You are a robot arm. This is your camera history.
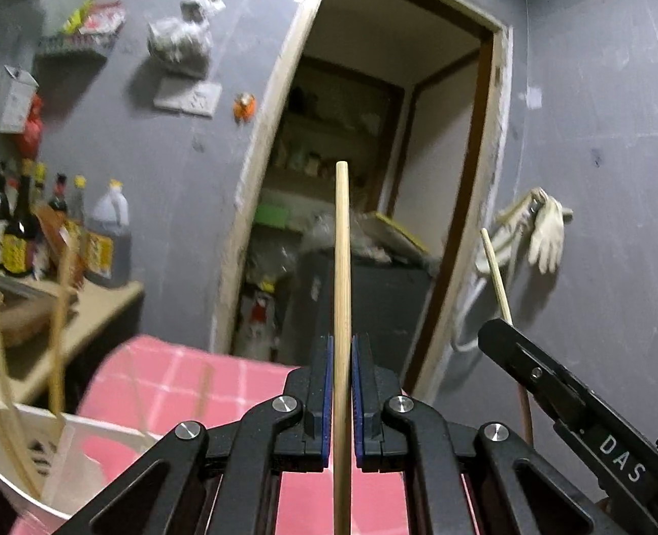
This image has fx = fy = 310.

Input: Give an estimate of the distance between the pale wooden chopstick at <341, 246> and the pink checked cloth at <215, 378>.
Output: 35 cm.
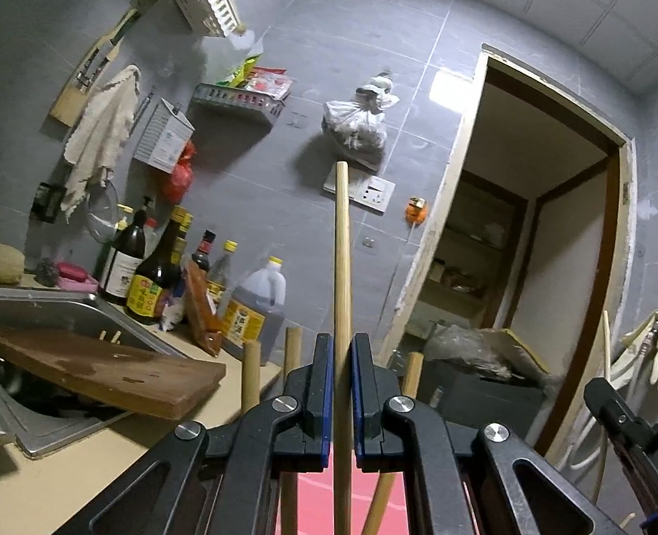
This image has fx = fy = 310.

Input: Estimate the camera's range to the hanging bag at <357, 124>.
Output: 71 cm.
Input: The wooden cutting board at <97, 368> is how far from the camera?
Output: 28 cm.
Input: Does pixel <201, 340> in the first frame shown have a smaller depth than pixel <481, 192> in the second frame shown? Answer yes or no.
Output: Yes.
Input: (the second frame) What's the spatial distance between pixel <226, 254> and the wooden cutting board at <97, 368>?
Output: 54 cm.
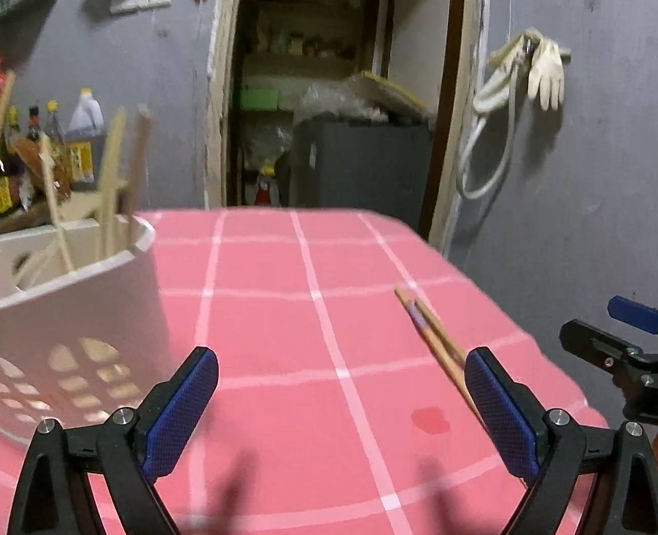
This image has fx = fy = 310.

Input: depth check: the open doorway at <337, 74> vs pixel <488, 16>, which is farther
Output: The open doorway at <337, 74>.
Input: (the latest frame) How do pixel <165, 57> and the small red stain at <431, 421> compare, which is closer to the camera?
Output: The small red stain at <431, 421>.
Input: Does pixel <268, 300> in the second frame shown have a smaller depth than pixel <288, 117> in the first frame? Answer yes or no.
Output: Yes.
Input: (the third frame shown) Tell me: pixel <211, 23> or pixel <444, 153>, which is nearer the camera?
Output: Pixel <211, 23>.
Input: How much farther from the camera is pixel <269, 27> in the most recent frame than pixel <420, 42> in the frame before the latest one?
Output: 68 cm.
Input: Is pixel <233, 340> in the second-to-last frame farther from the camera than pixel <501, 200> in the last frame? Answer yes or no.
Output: No.
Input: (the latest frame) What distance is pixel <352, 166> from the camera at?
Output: 117 cm.
